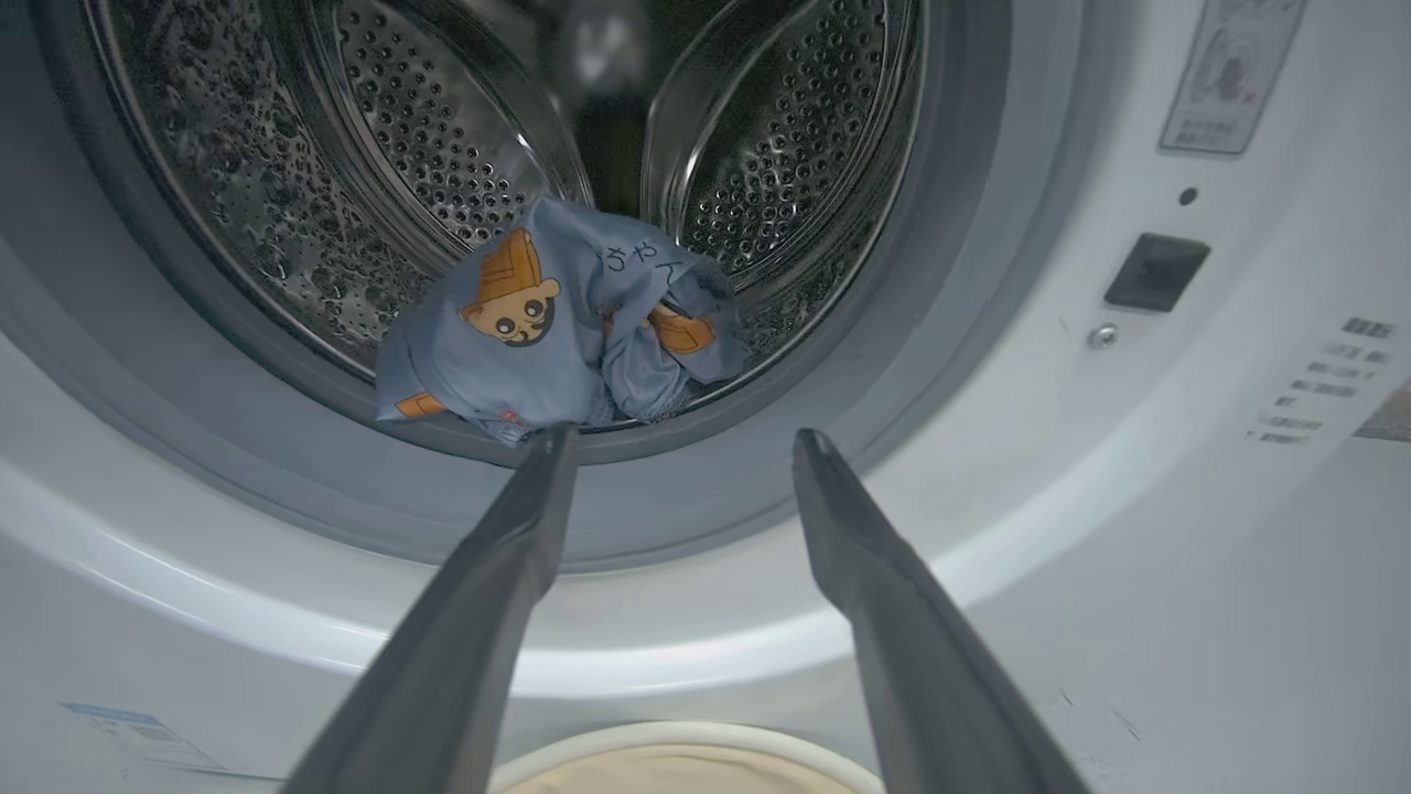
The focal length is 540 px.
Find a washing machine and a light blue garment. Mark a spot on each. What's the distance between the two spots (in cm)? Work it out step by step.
Washing machine: at (1041, 205), depth ≈ 13.4 cm
Light blue garment: at (502, 349), depth ≈ 23.6 cm
Gap in the image plane ≈ 17.8 cm
Depth gap = 23.6 − 13.4 = 10.2 cm
Total distance = √(gap in the image plane² + depth gap²) = √(17.8² + 10.2²) = 20.5 cm
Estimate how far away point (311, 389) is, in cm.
23.9
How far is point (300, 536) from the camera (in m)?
0.230
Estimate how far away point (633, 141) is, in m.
0.455
